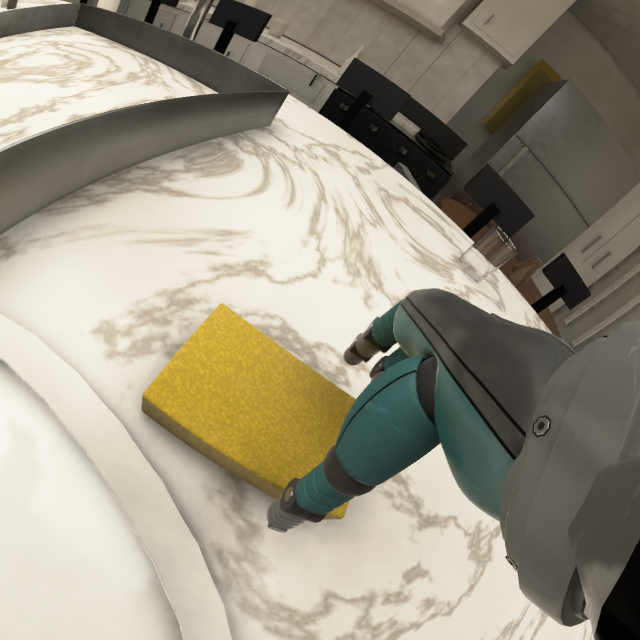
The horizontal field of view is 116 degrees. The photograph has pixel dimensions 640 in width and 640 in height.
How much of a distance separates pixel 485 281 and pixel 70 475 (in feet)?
2.260

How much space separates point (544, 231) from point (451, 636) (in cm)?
237.8

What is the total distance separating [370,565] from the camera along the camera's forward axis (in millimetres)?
172

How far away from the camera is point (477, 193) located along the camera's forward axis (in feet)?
3.314

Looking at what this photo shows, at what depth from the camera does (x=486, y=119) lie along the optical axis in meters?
2.212

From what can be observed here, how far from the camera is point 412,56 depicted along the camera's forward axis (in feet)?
5.753

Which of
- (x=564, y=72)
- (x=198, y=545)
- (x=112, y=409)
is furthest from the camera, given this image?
(x=564, y=72)

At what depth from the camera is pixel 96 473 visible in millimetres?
121

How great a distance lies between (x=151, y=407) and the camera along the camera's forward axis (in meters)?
0.143

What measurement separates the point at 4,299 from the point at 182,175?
0.212 metres

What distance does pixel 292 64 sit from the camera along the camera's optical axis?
1.593m

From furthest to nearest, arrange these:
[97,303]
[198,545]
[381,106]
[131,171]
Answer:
[381,106] → [131,171] → [97,303] → [198,545]

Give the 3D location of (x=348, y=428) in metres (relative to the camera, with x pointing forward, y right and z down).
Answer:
(0.098, 0.009, 0.035)

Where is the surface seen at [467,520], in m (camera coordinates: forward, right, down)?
(0.235, 0.140, 0.191)

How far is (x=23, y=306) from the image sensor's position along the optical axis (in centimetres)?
13.9

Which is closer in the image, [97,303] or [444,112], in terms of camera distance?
[97,303]

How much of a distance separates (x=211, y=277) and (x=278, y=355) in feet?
0.299

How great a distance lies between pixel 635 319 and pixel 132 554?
2629mm

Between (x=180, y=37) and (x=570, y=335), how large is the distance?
2840mm

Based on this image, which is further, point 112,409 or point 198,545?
point 112,409

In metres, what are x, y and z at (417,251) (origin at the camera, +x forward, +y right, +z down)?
(0.467, 0.152, -0.106)

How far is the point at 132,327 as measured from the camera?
0.180 m

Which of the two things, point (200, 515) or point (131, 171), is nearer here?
point (200, 515)
